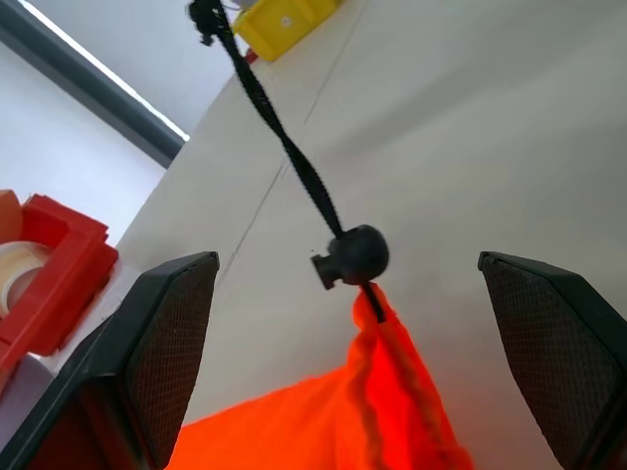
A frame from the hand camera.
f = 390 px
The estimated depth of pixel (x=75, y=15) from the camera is 0.901m.
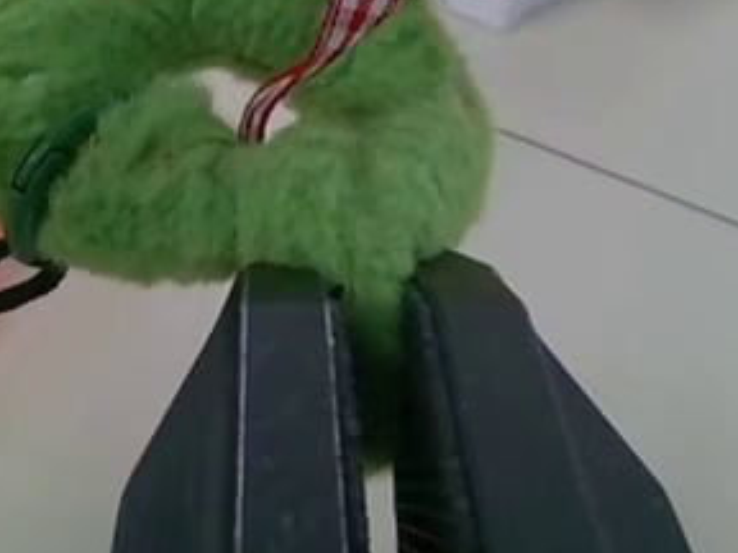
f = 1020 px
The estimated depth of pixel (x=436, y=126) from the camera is 0.098m.
